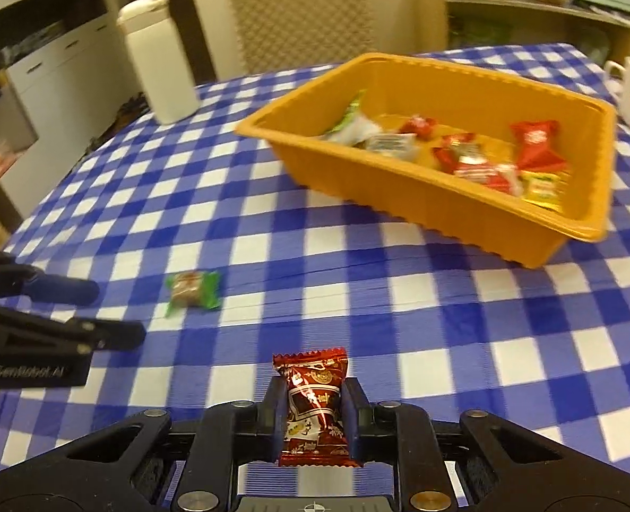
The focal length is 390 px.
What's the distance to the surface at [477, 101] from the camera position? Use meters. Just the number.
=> 0.353
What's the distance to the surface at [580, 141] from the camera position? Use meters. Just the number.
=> 0.297
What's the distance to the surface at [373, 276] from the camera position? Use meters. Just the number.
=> 0.257
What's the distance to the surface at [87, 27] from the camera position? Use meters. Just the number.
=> 2.113
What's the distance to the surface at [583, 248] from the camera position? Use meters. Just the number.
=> 0.246
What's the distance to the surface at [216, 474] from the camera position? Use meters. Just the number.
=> 0.061
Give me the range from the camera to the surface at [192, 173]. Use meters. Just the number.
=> 0.398
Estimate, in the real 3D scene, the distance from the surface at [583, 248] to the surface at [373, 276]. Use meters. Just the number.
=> 0.162
